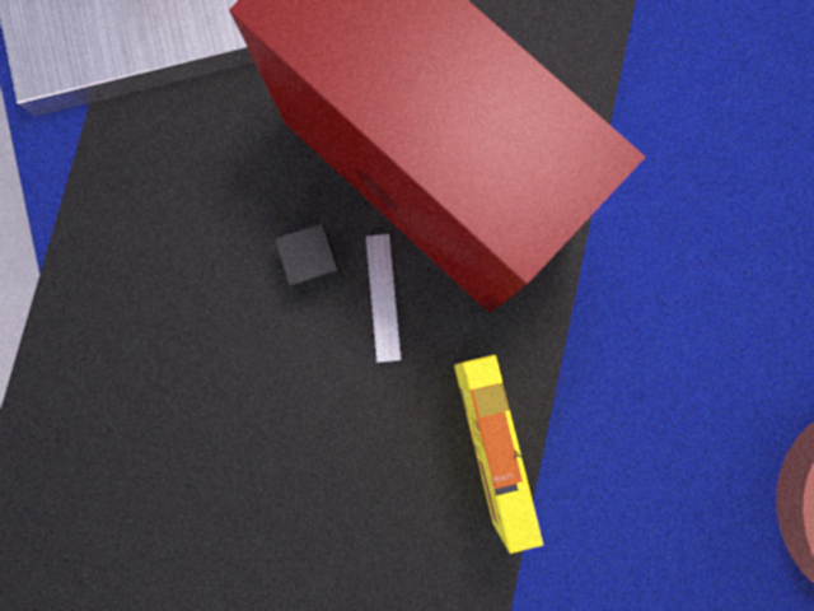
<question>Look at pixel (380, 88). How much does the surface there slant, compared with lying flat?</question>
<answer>roughly 0°</answer>
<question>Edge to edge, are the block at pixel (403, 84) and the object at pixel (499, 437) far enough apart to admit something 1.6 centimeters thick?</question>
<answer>yes</answer>
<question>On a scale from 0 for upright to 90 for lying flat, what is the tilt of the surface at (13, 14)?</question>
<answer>roughly 90°</answer>
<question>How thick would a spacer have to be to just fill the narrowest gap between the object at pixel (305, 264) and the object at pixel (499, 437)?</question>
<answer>roughly 7.6 centimeters</answer>
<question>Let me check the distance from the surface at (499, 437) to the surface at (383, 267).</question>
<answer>roughly 11.4 centimeters</answer>
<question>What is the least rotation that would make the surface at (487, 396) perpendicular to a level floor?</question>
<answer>roughly 90°</answer>
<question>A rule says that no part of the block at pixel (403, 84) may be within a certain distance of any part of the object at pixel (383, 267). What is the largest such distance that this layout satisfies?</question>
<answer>roughly 0.6 centimeters</answer>
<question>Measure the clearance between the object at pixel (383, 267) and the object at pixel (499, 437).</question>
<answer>roughly 2.9 centimeters</answer>
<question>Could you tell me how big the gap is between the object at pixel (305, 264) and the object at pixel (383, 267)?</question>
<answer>roughly 1.5 centimeters</answer>
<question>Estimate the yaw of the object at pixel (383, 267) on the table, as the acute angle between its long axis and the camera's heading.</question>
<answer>roughly 2°</answer>
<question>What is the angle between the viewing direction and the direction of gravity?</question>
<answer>roughly 6°</answer>
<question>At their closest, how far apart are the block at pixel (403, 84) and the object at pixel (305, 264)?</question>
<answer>roughly 2.8 centimeters</answer>
